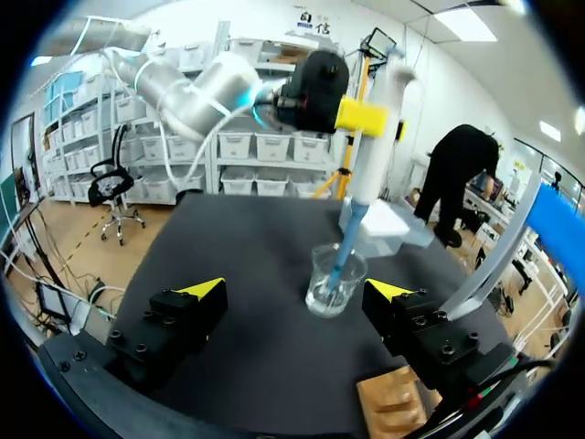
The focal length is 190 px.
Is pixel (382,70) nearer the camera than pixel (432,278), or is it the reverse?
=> pixel (382,70)
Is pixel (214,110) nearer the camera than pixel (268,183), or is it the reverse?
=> pixel (214,110)
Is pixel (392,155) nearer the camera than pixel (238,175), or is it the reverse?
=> pixel (238,175)
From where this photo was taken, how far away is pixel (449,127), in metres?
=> 2.06
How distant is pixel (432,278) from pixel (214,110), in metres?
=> 0.51
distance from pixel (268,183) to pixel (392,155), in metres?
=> 1.65
